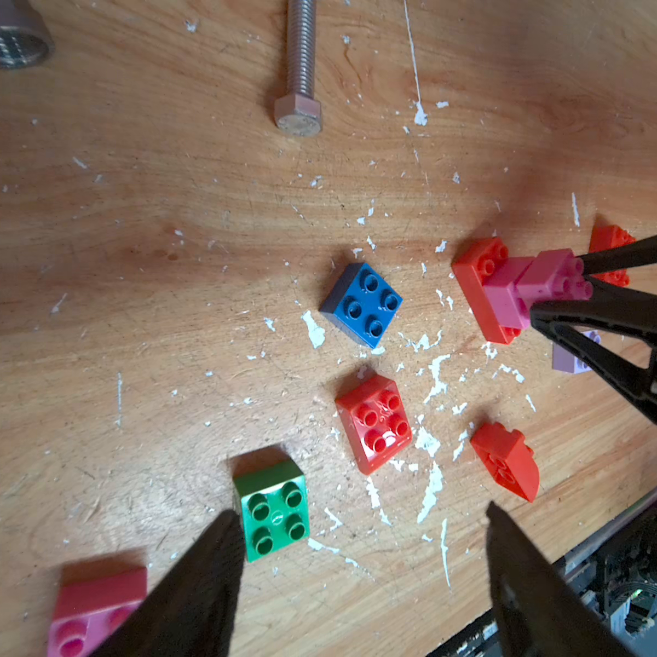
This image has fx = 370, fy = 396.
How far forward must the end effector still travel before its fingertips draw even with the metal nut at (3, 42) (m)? 0.089 metres
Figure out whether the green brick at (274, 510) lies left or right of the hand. left
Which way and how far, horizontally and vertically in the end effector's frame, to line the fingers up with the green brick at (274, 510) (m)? left: 0.040 metres; down: 0.068 metres
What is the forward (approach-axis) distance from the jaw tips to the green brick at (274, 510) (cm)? 5.6 centimetres
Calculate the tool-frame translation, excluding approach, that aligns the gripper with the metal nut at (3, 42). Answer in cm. left: 12.1 centimetres; up: 11.0 centimetres
